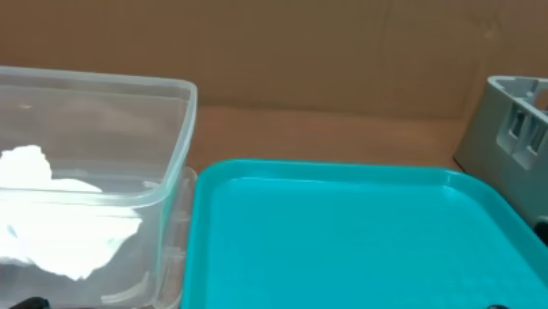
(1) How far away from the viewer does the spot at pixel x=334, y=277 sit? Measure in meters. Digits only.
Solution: 0.336
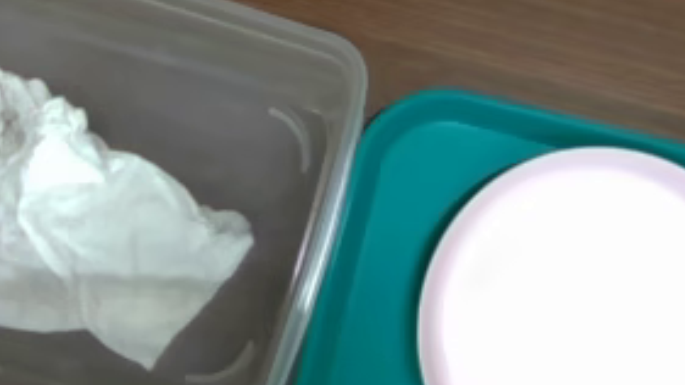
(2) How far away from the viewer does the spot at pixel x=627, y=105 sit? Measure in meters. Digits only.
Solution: 0.430
